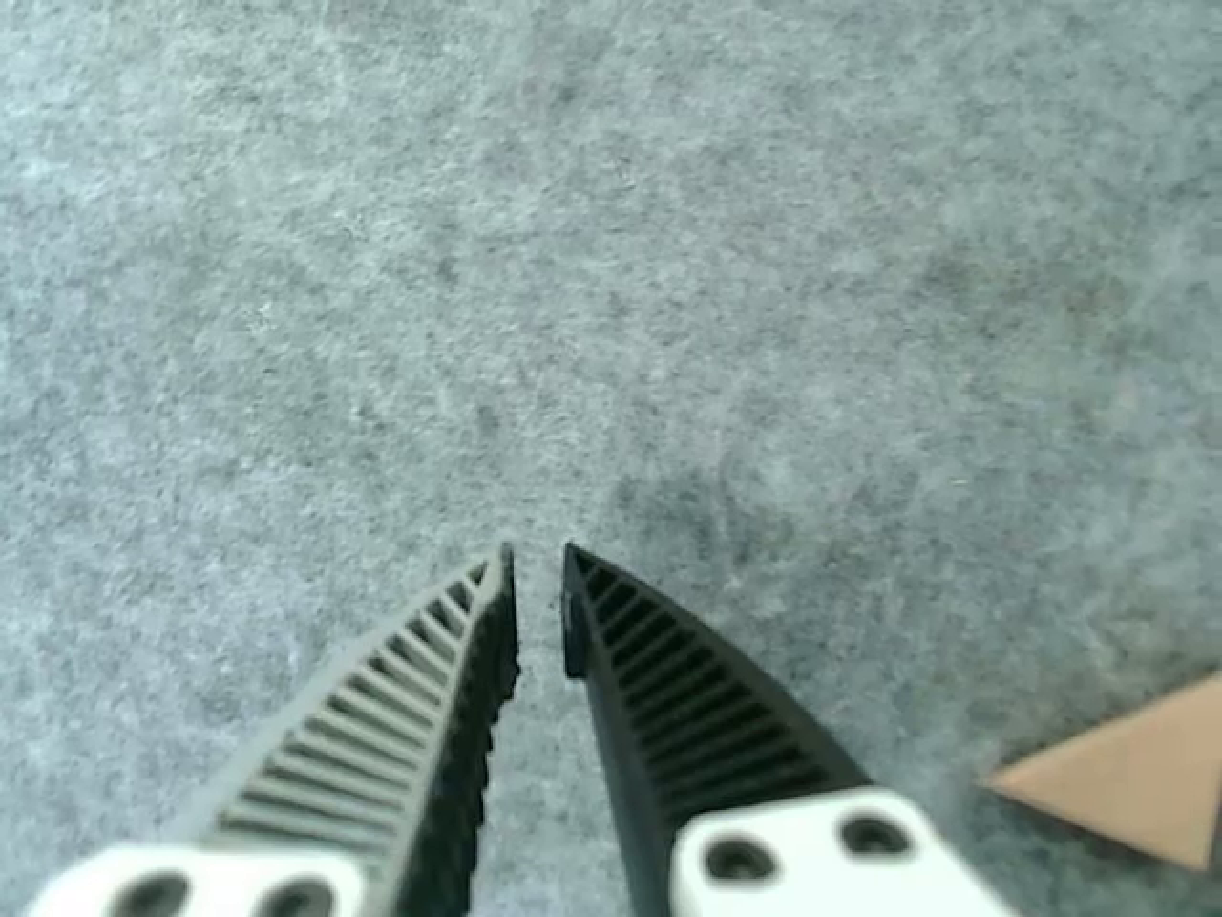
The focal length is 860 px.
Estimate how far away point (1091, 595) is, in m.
0.15
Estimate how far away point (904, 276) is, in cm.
16.2
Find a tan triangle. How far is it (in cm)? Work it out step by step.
Location: (1138, 778)
Edge pixels: (1103, 726), (1161, 857)
Size in the image = √((1161 - 1103)² + (857 - 726)²) = 143 px
Physical size ≈ 2.2 cm
Depth = focal length × physical size / size in the image = 860 × 2.2 / 143 = 13.2 cm
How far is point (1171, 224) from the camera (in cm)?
15.9
